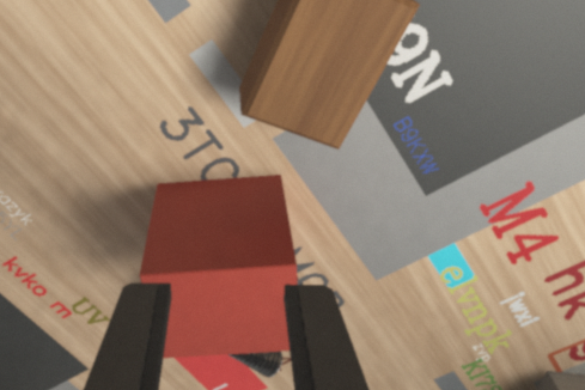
For the TCP to aim directly at the block at (323, 48), the required in-plane correction is 2.5 centimetres to the right and 3.0 centimetres up.
The hand-frame displacement from the fingertips to the surface at (230, 66) is 0.0 centimetres to the right, 1.7 centimetres up and 8.3 centimetres forward.
In the left-right direction, the block at (221, 264) is displaced from the claw by 0.2 centimetres to the left.
Straight-line range from the fingertips to the surface at (233, 243): 5.4 centimetres.
